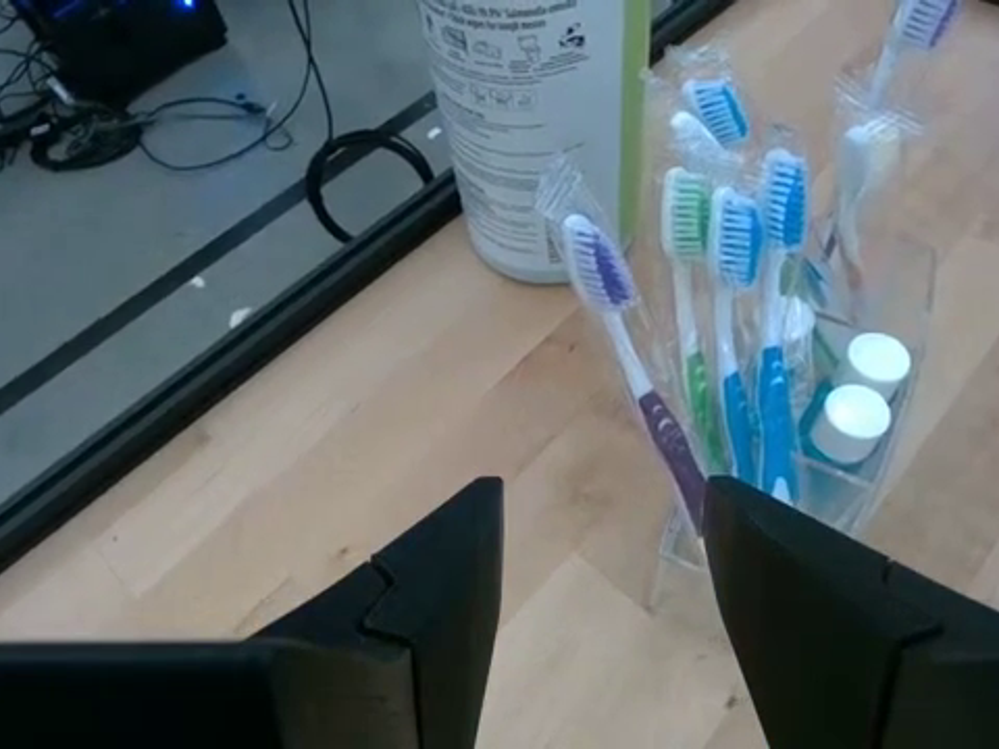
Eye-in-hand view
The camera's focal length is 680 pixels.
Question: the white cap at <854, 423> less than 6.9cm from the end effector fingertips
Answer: no

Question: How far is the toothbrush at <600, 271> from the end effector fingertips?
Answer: 104mm

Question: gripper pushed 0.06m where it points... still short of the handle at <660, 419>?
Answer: yes

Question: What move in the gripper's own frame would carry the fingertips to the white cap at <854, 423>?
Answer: 100mm to the right, then 38mm down, then 119mm forward

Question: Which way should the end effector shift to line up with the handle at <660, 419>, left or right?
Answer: right

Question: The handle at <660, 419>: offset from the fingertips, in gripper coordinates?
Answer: 31mm to the right, then 36mm down, then 116mm forward

